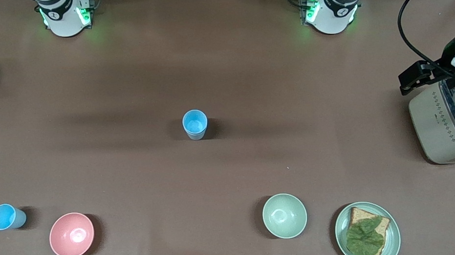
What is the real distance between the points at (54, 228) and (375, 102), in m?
1.16
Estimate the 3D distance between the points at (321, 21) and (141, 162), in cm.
85.7
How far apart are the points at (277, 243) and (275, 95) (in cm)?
51.1
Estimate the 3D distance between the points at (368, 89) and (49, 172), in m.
1.17
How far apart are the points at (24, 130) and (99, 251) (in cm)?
51.0
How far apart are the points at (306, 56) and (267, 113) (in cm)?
29.1
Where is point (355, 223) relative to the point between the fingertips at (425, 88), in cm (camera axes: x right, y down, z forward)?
3.0, 36.5, 34.4
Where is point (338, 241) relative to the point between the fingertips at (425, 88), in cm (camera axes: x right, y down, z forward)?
-2.6, 41.8, 33.7
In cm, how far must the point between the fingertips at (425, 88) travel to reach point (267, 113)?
54.5
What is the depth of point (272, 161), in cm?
108.6
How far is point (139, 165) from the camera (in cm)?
109.5
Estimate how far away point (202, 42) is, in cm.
124.1
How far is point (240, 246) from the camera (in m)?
1.00
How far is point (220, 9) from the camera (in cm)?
129.2
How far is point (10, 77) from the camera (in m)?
1.22
